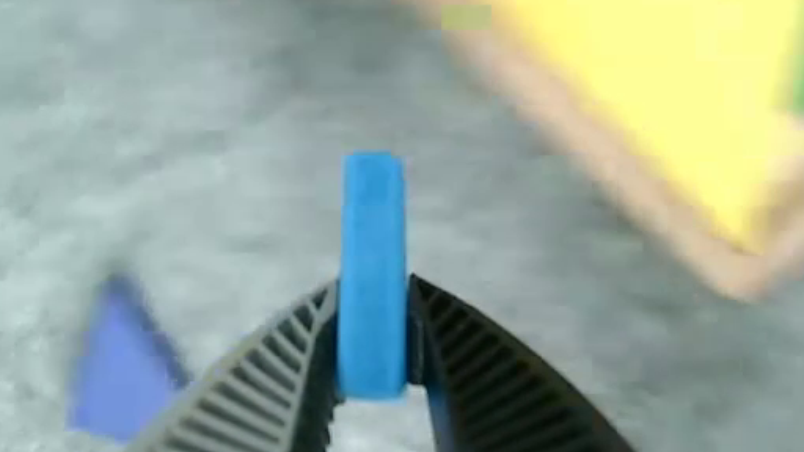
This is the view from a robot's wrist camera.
Could you tell me the width of the blue-violet triangle? No need to be exact.
=> 3 cm
Is it the tray or the blue-violet triangle that's farther from the camera?
=> the blue-violet triangle
Distance, the blue-violet triangle @ (124,361) to the tray @ (599,137)? No need to be exact.
=> 15 cm
